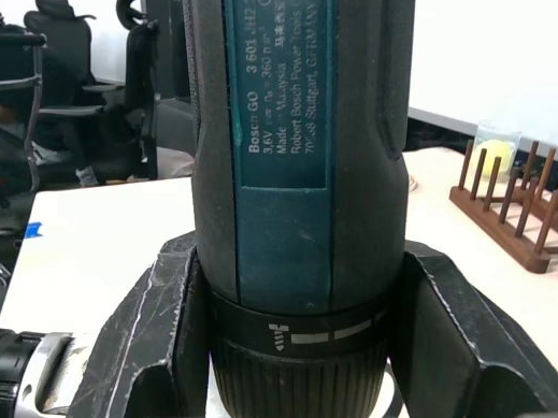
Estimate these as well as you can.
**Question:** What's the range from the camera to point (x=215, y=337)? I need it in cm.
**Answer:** 7.8 cm

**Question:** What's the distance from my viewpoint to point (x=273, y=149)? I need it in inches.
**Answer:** 2.4 in

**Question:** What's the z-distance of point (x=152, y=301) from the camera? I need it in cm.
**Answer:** 6.4 cm

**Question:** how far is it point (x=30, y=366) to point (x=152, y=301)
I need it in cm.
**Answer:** 20.3 cm

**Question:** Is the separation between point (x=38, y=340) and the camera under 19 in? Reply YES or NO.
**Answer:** YES

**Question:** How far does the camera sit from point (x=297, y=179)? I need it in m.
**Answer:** 0.062 m

